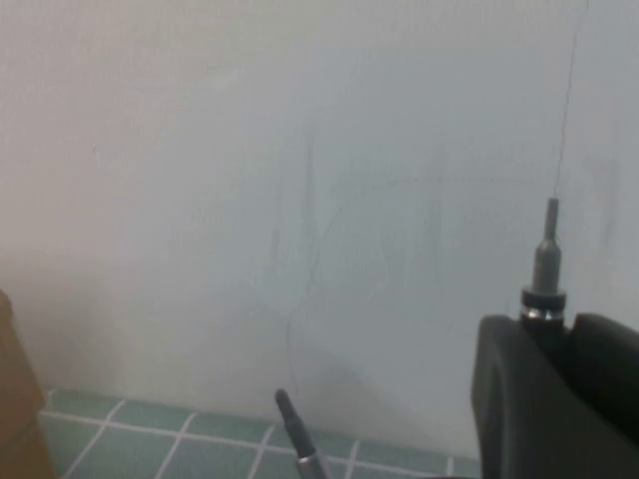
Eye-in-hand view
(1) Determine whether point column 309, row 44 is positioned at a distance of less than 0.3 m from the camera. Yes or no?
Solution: Yes
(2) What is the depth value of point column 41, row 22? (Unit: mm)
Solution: Its depth is about 287 mm.
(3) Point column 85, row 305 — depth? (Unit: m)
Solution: Somewhere near 0.354 m.
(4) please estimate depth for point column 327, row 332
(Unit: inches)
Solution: 12.3 in.
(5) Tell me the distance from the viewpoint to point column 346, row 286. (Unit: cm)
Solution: Point column 346, row 286 sits about 29.7 cm away.
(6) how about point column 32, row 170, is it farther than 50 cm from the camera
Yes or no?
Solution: No
